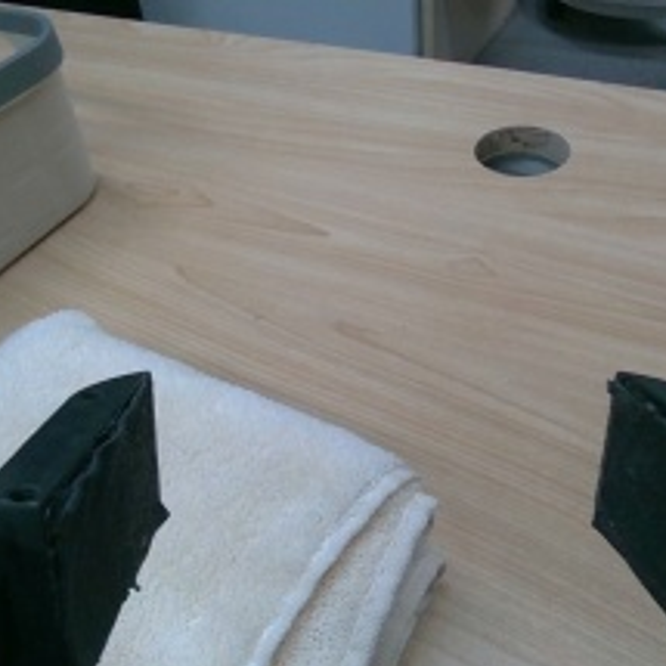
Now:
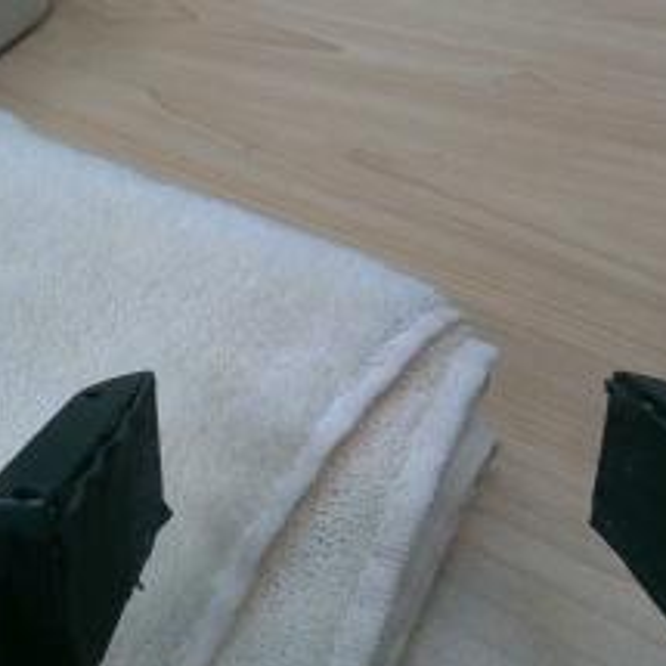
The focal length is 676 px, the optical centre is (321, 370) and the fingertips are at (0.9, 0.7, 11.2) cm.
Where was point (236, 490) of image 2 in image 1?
[257, 604]
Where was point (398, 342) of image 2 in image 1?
[367, 499]
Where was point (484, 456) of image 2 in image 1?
[433, 575]
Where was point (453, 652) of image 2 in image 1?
out of view
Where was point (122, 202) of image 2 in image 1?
[173, 392]
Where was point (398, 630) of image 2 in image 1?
out of view
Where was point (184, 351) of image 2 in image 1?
[219, 503]
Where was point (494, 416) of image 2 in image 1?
[444, 540]
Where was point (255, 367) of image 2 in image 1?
[269, 515]
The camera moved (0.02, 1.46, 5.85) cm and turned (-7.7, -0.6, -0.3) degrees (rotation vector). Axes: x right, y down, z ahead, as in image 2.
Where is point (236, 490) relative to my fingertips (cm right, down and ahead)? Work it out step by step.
Match in image 1: (257, 604)
Lens distortion: small
With the camera's turn undone = (257, 604) rotated by (7.7, 0.6, 0.3) degrees = (265, 506)
Parallax in x = 265 - 236 = 29 px
Pixels from centre = 265 - 321 = -56 px
Depth = (focal length · move right - pixels from centre · move ahead) / parallax = (676 · 0.02 - (-56) · 5.85) / 29 = (13.52 - (-327.6)) / 29 = 341.12 / 29 = 11.8 cm
Right of the camera = (x - centre x) · depth / focal length = (236 - 321) · 11.8 / 676 = -1.5 cm
Down from the camera = (y - centre y) · depth / focal length = (490 - 370) · 11.8 / 676 = 2.1 cm
From the fingertips = (right, down, depth) - fingertips = (-1.5, 2.1, 11.8) - (0.9, 0.7, 11.2) = (-2.4, 1.4, 0.6) cm
Between the fingers? maybe
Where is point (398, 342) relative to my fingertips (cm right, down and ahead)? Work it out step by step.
Match in image 1: (367, 499)
Lens distortion: small
With the camera's turn undone = (367, 499) rotated by (7.7, 0.6, 0.3) degrees = (373, 407)
Parallax in y = 407 - 342 = 65 px
Pixels from centre = 407 - 370 = 37 px
Depth = (focal length · move down - pixels from centre · move ahead) / parallax = (676 · 1.46 - 37 · 5.85) / 65 = (986.96 - 216.45) / 65 = 770.51 / 65 = 11.9 cm
Right of the camera = (x - centre x) · depth / focal length = (398 - 321) · 11.9 / 676 = 1.4 cm
Down from the camera = (y - centre y) · depth / focal length = (342 - 370) · 11.9 / 676 = -0.5 cm
From the fingertips = (right, down, depth) - fingertips = (1.4, -0.5, 11.9) - (0.9, 0.7, 11.2) = (0.5, -1.2, 0.7) cm
Between the fingers? maybe
